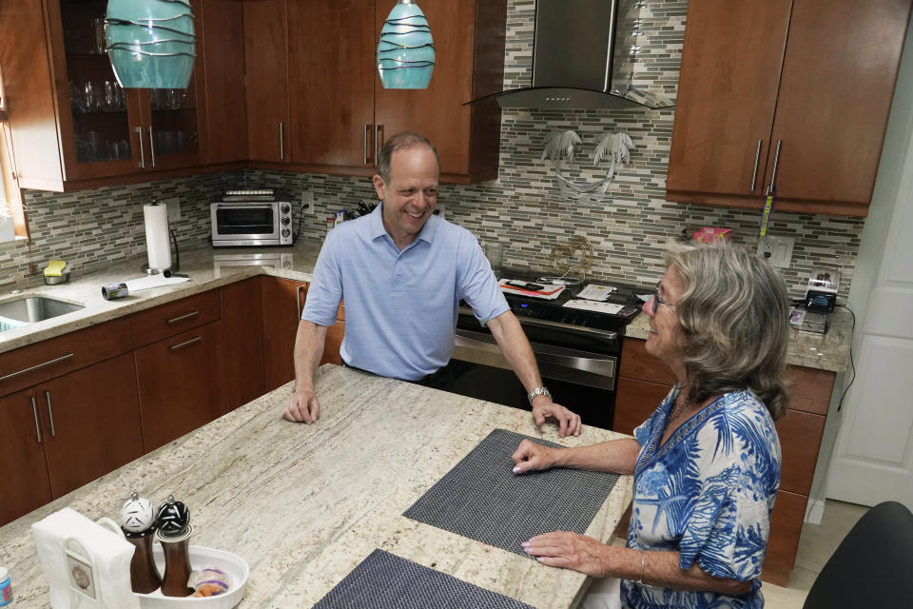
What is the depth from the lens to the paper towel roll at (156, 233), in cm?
306.8
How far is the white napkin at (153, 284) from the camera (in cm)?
296.5
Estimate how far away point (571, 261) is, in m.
3.283
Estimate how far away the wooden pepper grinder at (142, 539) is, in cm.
98.6
